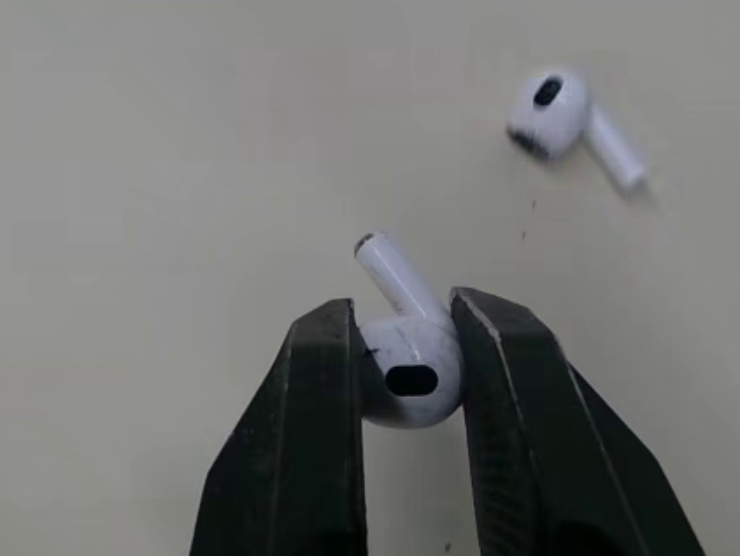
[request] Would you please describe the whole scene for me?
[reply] Two dark gripper jaws reach in from the bottom of the view and close around a white earbud with a black oval opening. A second, similar earbud lies towards the upper right, looking a little blurry. Both are seen against a plain, pale surface with a few tiny dark specks.
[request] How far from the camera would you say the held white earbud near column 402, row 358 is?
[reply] 3.5 inches
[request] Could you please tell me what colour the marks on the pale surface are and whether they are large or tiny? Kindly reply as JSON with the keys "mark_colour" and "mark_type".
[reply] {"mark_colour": "dark", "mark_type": "tiny specks"}
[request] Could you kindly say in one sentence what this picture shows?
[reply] The picture shows a dark two-jawed gripper around one white earbud, with another white earbud lying nearby on a pale surface.
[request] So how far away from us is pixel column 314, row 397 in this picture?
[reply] 2.8 inches
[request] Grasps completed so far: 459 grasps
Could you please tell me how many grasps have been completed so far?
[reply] So far, 459 grasps have been completed.
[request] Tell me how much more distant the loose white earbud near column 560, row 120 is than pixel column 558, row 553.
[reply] 2.7 inches
